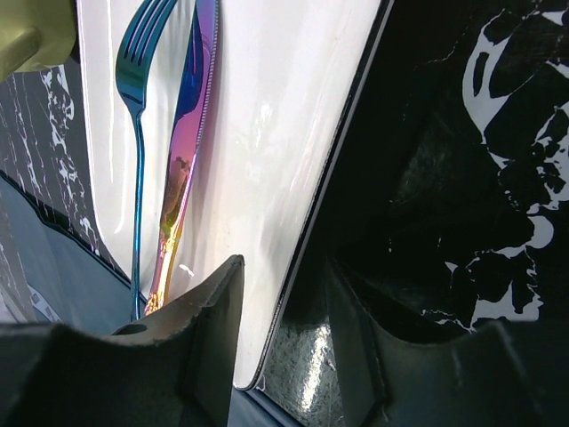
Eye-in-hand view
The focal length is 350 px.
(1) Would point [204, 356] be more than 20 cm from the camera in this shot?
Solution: no
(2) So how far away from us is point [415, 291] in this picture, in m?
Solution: Point [415, 291] sits about 0.131 m away.
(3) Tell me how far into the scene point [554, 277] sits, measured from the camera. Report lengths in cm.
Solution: It's about 10.1 cm away.
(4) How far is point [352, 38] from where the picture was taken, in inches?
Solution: Looks like 4.6 in.
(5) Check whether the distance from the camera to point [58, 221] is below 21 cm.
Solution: no
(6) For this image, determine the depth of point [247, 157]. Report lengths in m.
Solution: 0.162 m or so.
